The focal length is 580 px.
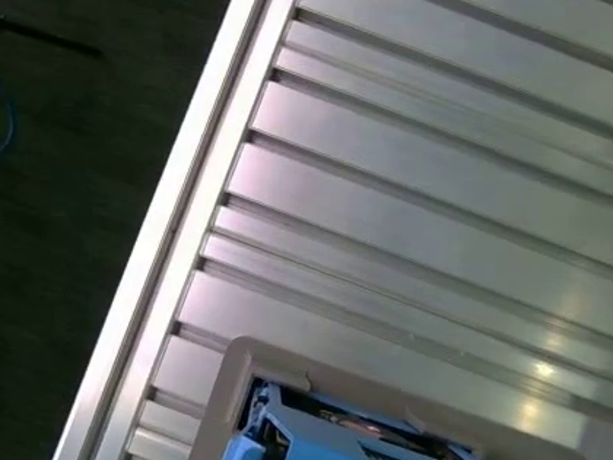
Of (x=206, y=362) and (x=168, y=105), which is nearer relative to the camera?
(x=206, y=362)

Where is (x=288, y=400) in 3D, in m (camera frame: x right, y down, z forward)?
(-0.009, 0.085, 0.283)

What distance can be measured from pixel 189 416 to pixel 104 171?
908mm

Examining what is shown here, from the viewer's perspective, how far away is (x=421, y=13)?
0.35 meters

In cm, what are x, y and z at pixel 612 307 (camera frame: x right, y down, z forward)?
(18.0, 4.6, 34.2)

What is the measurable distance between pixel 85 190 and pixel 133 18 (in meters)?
0.36

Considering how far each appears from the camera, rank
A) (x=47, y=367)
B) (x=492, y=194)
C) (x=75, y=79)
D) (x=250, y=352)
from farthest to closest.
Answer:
(x=75, y=79) > (x=47, y=367) > (x=492, y=194) > (x=250, y=352)

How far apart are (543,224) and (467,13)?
133 millimetres

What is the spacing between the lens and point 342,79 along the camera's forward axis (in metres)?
0.35

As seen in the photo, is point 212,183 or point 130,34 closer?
point 212,183

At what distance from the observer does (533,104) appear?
35.3 cm

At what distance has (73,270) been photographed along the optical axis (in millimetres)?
1109

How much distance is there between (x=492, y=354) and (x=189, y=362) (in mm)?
176

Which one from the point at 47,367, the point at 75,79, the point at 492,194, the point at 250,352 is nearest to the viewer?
the point at 250,352

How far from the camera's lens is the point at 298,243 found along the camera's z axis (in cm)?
33.7

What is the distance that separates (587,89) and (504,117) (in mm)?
54

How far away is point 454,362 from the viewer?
0.33 meters

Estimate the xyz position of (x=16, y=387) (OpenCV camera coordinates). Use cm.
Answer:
(-56.4, 30.6, 107.8)

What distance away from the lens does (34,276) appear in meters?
1.10

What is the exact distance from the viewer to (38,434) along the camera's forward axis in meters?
1.07

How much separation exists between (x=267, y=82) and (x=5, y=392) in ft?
3.30

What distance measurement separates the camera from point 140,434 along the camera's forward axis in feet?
1.04

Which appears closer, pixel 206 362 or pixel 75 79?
pixel 206 362
